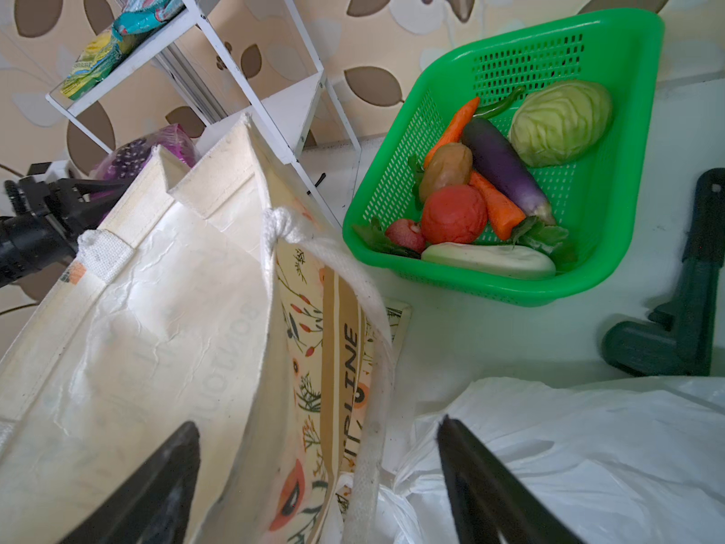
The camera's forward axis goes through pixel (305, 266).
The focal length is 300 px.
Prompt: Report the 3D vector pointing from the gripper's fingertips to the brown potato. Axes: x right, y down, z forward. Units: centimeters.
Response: (17.0, -16.9, 30.3)

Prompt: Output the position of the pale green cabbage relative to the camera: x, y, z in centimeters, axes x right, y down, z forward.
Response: (26.0, -14.8, 32.9)

